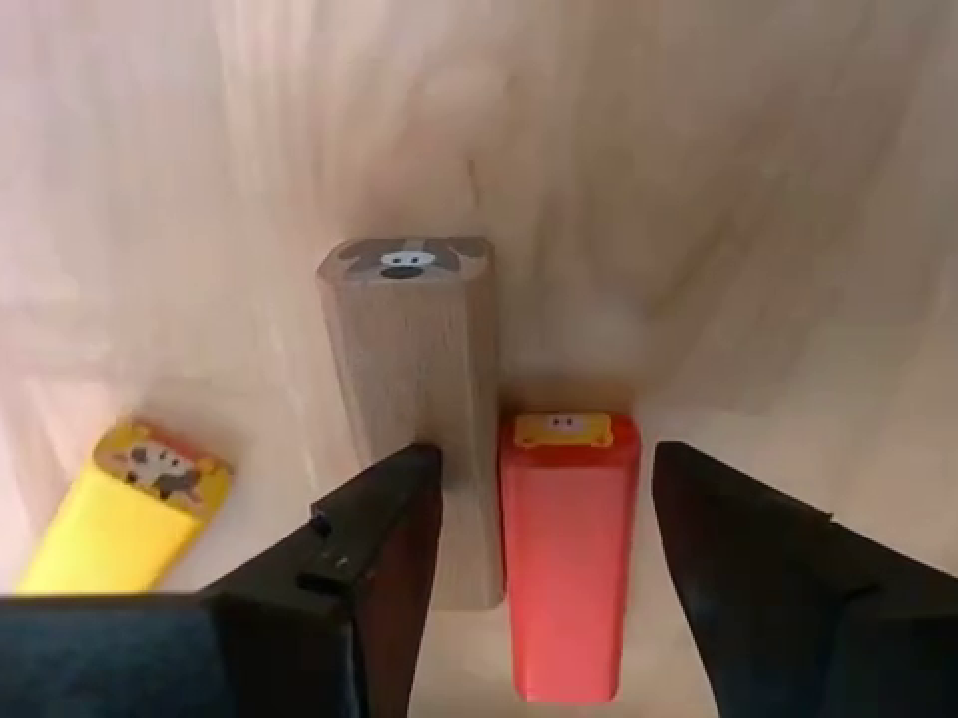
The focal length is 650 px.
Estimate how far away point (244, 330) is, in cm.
11.5
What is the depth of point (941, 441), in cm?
12.2
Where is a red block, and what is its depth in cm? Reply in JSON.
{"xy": [567, 549], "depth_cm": 11.8}
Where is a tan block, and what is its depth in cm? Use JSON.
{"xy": [410, 389], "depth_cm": 10.1}
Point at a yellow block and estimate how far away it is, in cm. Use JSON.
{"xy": [118, 521], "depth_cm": 12.3}
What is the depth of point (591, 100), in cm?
9.2
